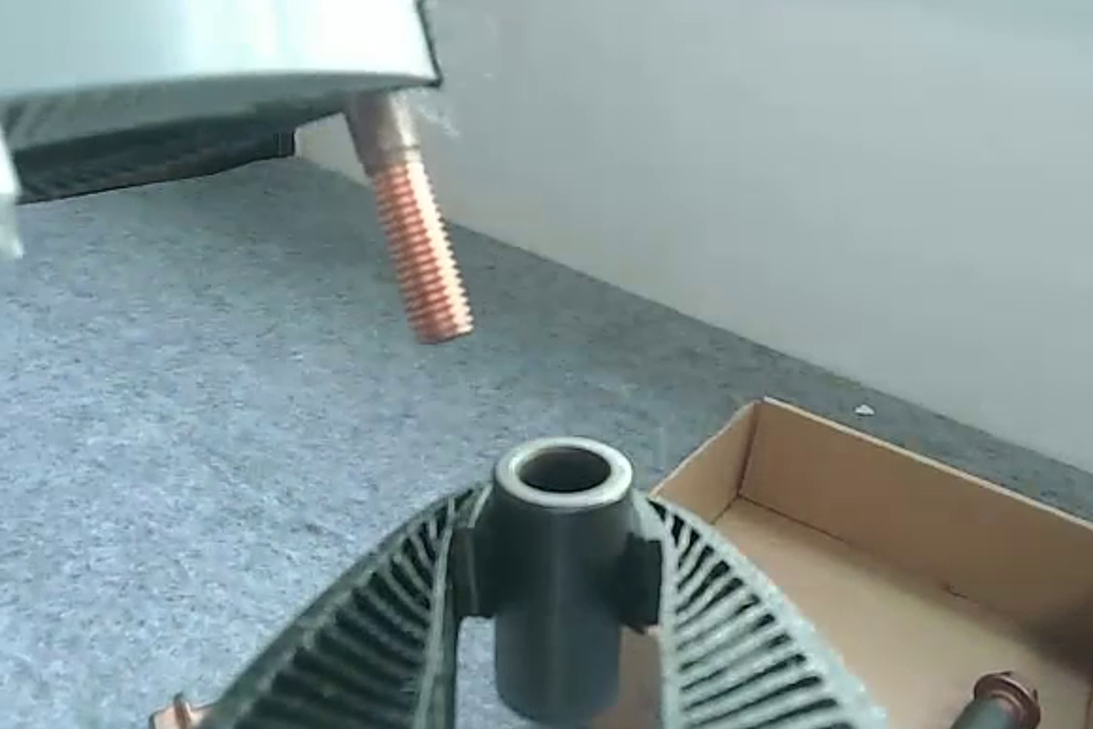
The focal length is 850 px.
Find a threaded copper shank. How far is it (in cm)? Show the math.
Location: (426, 274)
Opposite edges: (392, 154), (446, 340)
Apparent size = sqrt((446 - 392)^2 + (340 - 154)^2) = 194 px
True size: about 3.0 cm
Distance = focal length * true size / apparent size = 850 * 3.0 / 194 = 13.1 cm
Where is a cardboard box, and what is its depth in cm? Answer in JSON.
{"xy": [937, 579], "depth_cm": 34.0}
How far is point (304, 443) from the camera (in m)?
0.38
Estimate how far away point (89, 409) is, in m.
0.38
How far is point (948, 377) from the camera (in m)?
0.47
